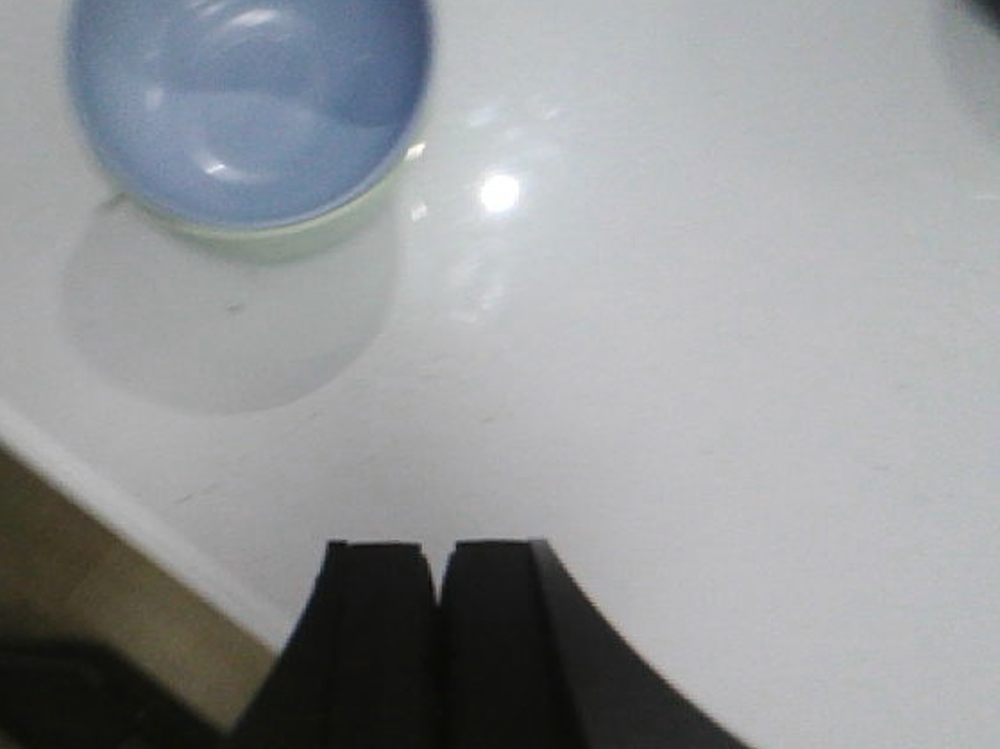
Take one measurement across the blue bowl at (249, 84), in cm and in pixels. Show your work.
Physical span ≈ 13.0 cm
Edge pixels: (74, 99), (423, 99)
Span in pixels = 423 − 74 = 349 px
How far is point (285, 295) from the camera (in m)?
0.371
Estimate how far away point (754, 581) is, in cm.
33.7
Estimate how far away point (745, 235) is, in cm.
39.1
